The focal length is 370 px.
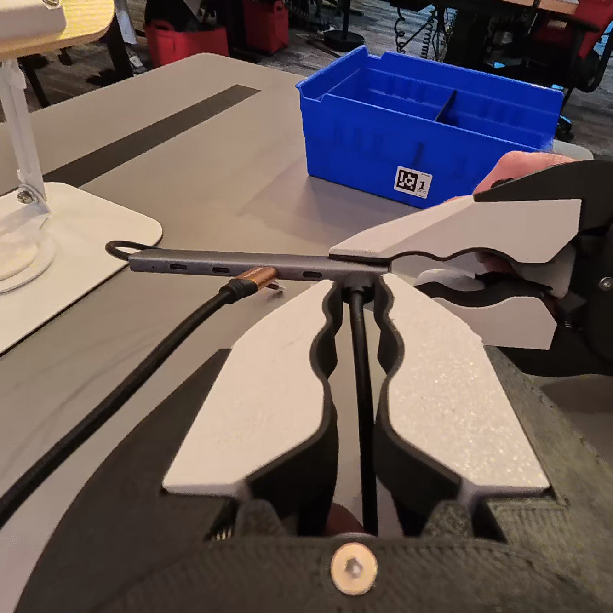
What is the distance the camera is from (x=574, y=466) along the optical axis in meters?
0.06

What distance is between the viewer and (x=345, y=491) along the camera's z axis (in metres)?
0.22

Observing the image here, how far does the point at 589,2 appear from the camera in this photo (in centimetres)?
164.9

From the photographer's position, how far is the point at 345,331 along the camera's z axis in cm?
30.8

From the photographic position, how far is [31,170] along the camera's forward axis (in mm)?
364

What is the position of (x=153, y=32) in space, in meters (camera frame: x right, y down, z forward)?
(-0.890, -1.652, 2.430)

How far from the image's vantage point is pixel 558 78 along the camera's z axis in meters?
1.87

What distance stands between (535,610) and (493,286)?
138mm

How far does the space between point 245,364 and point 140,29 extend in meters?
3.95

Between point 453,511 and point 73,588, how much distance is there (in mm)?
55

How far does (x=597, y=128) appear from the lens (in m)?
2.52

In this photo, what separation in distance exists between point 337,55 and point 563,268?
3.79 metres

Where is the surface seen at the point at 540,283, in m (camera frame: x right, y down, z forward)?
(0.107, -0.010, 0.155)

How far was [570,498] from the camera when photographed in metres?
0.06

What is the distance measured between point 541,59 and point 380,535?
255.7 cm

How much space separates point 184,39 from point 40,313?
105.70 inches

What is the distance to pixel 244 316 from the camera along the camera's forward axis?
0.32 m

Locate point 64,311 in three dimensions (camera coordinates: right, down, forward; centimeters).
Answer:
(-18.5, 0.5, 32.1)
